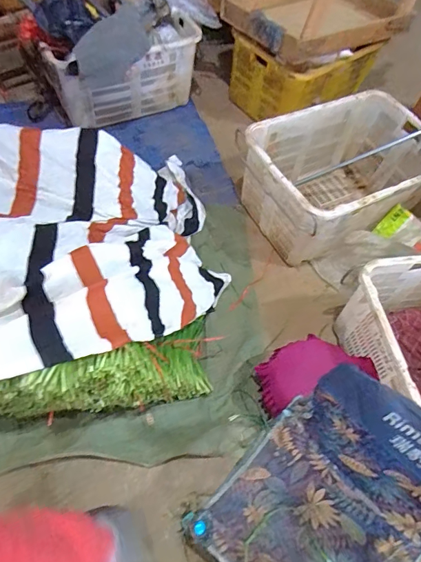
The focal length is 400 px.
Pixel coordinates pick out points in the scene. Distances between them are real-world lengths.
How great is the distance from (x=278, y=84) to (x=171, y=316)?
1167mm

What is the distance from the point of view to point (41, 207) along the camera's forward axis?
1175mm

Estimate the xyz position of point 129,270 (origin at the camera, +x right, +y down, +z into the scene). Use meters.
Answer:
(-0.221, -0.029, 1.073)

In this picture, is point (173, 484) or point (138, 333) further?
point (173, 484)

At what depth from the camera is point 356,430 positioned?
0.806 m

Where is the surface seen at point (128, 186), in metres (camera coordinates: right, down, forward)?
(-0.273, -0.314, 1.302)

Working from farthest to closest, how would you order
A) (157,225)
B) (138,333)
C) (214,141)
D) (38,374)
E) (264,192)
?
(214,141) > (264,192) > (157,225) > (138,333) > (38,374)

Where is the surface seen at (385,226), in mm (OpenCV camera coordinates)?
(637, -201, 1492)

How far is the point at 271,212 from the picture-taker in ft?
4.933

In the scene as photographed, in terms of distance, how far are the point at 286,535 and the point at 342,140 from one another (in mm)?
1483

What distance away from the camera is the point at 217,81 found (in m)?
2.040

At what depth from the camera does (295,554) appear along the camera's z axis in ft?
2.891

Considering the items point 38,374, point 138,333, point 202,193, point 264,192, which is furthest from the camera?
point 202,193

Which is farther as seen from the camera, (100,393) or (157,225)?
(157,225)

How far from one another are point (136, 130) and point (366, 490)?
165.9 centimetres

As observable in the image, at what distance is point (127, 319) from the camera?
99.6cm

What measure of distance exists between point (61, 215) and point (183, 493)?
0.875 m

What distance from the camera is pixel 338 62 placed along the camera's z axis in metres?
1.684

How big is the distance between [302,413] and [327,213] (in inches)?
23.96

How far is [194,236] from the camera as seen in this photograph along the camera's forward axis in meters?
1.560

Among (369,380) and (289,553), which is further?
(289,553)

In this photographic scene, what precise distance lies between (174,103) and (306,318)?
3.968ft

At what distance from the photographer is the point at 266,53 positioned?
1655mm
